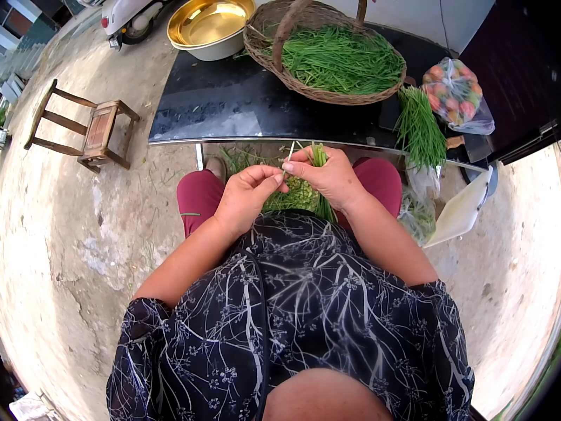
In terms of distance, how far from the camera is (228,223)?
0.297 m

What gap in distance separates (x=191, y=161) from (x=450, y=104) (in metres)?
1.141

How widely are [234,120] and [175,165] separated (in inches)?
25.30

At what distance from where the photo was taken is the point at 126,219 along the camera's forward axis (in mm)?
1050

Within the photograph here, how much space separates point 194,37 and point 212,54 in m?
0.148

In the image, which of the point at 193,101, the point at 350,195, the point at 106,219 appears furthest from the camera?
the point at 106,219

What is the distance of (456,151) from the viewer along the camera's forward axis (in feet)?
1.686

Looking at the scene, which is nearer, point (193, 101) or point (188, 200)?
point (188, 200)

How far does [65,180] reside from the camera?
3.351 ft

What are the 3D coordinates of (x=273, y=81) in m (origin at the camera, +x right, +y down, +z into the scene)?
(-0.015, -0.388, 0.569)

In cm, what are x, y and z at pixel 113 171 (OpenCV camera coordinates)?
(-105.9, -25.2, 105.3)

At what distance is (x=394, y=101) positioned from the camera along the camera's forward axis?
0.551 m

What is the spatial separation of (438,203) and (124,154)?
1.840 meters

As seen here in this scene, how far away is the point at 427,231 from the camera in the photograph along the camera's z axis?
843 millimetres

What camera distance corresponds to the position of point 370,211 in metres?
0.283

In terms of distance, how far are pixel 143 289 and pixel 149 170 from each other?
1028mm

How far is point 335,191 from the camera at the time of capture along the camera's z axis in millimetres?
286

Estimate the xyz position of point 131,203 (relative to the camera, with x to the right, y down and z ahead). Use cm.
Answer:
(-89.0, -3.8, 106.8)

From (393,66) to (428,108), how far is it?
17.0 cm

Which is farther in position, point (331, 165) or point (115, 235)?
point (115, 235)

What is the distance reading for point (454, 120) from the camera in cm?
45.1

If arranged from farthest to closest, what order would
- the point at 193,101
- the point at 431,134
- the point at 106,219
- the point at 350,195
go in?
1. the point at 106,219
2. the point at 193,101
3. the point at 431,134
4. the point at 350,195

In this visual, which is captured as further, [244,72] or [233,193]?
[244,72]
